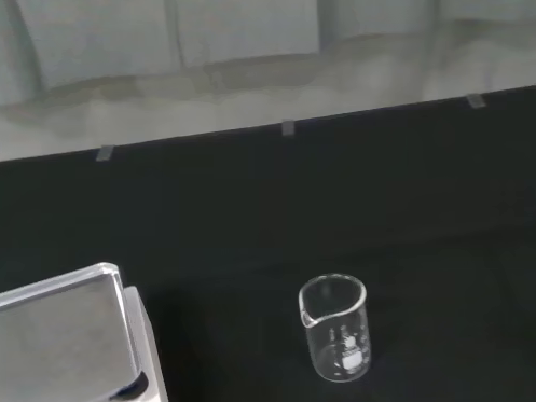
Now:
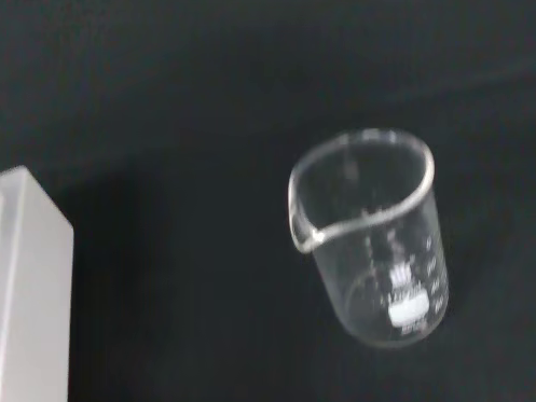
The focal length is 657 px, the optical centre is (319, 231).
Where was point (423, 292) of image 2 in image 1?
[359, 352]
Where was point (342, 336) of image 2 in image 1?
[316, 377]
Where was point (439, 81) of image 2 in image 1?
[363, 244]
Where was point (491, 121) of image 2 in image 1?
[391, 269]
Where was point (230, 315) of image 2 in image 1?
[253, 367]
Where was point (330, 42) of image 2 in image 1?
[298, 215]
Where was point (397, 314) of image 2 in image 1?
[346, 362]
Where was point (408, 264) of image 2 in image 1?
[353, 336]
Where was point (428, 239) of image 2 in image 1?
[362, 326]
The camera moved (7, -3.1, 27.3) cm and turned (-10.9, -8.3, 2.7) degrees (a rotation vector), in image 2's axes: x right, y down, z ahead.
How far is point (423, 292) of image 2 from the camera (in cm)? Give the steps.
Match in image 1: (359, 352)
Lens distortion: small
With the camera's turn undone = (359, 352) rotated by (10.9, 8.3, -2.7) degrees = (458, 222)
Disparity in y = 222 − 292 = -70 px
Pixels from centre = 222 − 231 = -9 px
Depth = (focal length × move down − pixels from centre × move ahead) / disparity = (657 × (-3.1) − (-9) × 27.3) / (-70) = (-2036.7 − (-245.7)) / (-70) = -1791 / (-70) = 25.6 cm
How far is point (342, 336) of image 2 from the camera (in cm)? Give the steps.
Match in image 1: (316, 377)
Lens distortion: small
With the camera's turn undone = (316, 377) rotated by (10.9, 8.3, -2.7) degrees = (415, 248)
Disparity in y = 248 − 336 = -88 px
Pixels from centre = 248 − 231 = 17 px
Depth = (focal length × move down − pixels from centre × move ahead) / disparity = (657 × (-3.1) − 17 × 27.3) / (-88) = (-2036.7 − 464.1) / (-88) = -2500.8 / (-88) = 28.4 cm
